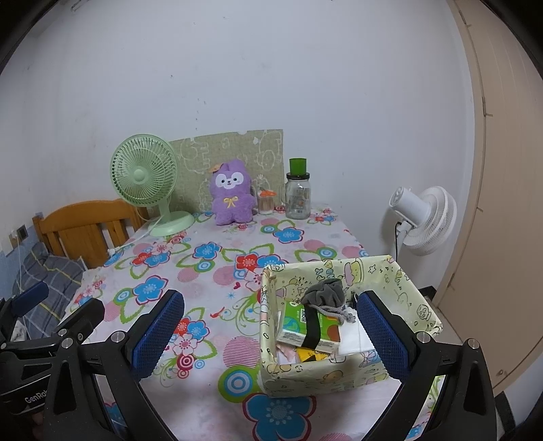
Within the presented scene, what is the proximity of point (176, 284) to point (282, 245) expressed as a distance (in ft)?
0.891

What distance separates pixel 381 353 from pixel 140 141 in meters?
0.630

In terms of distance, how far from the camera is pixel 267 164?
28.59 inches

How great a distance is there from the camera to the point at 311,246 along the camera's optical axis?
51.5 cm

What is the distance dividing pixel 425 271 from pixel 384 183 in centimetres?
70.6

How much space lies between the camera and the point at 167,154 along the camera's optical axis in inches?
19.45

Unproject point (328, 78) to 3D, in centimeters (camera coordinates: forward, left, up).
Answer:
(58.7, -21.0, 55.7)

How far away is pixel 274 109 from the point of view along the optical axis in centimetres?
63.7

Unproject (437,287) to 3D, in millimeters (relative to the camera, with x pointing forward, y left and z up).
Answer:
(1049, -1145, -377)

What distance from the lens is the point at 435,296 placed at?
1055mm

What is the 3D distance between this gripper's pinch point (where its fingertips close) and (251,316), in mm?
226

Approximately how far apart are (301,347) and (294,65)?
2.642 ft

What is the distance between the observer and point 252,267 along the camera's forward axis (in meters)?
0.447

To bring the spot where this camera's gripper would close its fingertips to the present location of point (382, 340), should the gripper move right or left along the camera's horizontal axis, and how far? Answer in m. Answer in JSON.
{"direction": "right", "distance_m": 0.050}

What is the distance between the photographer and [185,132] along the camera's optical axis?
648mm

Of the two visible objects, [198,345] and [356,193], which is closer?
[198,345]

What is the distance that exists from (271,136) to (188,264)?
0.505 metres

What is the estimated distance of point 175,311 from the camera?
94 mm

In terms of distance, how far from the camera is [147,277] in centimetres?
42.3

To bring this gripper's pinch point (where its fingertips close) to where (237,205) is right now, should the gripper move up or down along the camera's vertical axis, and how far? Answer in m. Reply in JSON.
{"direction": "up", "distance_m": 0.121}

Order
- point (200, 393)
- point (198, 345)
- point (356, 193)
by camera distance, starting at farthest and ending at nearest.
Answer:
point (356, 193) > point (198, 345) > point (200, 393)

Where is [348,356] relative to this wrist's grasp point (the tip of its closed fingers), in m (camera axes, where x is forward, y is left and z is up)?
(0.022, -0.067, -0.072)

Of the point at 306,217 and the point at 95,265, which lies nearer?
the point at 306,217

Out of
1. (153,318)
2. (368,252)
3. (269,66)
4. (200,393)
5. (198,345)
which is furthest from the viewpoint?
(368,252)

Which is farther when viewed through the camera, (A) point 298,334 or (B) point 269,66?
(B) point 269,66

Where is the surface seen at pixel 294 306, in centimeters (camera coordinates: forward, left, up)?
(24.7, -3.1, -9.2)

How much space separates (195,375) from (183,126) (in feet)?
2.430
